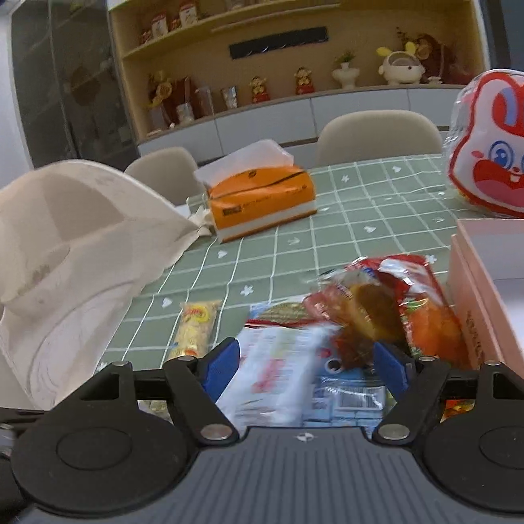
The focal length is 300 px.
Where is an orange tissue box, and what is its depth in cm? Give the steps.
Pixel: (262, 194)
Opposite edges: (211, 214), (313, 182)
Span in the image = √((313 - 211)² + (214 - 182)²) = 107 px
Physical span ≈ 15.3 cm
Depth = focal length · physical span / span in the image = 300 · 15.3 / 107 = 42.9 cm
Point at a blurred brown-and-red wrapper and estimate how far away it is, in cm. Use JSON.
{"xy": [358, 319], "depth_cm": 19.5}
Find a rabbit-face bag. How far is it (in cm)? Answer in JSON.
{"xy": [516, 149], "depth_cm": 29.6}
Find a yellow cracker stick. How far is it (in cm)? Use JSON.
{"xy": [195, 327], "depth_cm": 24.8}
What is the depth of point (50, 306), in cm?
34.3
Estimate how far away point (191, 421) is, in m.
0.06
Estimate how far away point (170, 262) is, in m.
0.40
